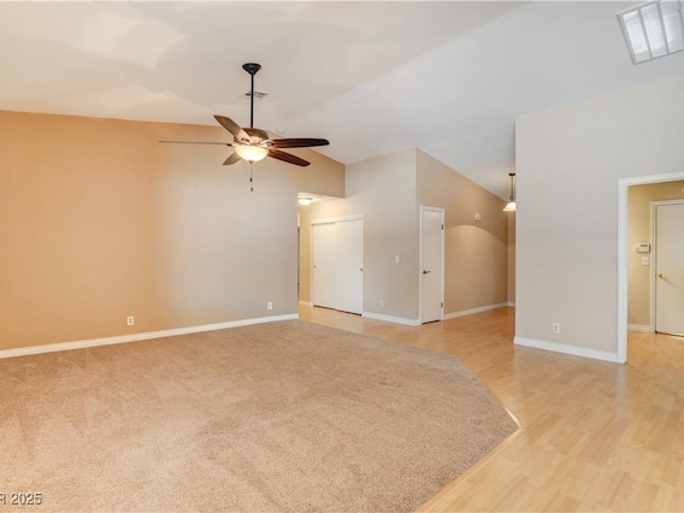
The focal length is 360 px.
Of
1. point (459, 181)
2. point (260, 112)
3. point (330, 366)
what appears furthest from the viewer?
point (459, 181)

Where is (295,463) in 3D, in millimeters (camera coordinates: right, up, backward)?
(-278, -1256, -2223)

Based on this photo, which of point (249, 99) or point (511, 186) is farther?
point (511, 186)

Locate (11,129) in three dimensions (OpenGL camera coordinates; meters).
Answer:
(-4.02, 1.55, -4.63)

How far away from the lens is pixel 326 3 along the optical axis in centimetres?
287

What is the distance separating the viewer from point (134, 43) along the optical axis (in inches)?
127

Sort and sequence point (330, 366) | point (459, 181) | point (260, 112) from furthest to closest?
1. point (459, 181)
2. point (260, 112)
3. point (330, 366)

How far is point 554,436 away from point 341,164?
6.16m

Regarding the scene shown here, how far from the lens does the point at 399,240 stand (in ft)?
21.5

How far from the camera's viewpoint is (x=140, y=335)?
5.44 metres

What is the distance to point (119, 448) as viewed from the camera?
245 cm

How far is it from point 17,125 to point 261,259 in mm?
3590

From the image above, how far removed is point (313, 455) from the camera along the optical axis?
2.30 m

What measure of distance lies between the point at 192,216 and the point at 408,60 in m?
3.95

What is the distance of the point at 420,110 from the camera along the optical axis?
5.04 meters

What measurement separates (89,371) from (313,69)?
4.09m

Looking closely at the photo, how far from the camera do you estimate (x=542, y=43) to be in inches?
137

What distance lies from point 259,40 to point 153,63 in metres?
1.10

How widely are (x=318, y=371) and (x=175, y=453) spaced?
5.81ft

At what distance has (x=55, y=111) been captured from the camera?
15.6 ft

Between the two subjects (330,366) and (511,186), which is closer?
(330,366)

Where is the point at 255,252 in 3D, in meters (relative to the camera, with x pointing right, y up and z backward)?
(-1.51, 0.07, -6.49)

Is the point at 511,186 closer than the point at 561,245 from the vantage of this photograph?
No
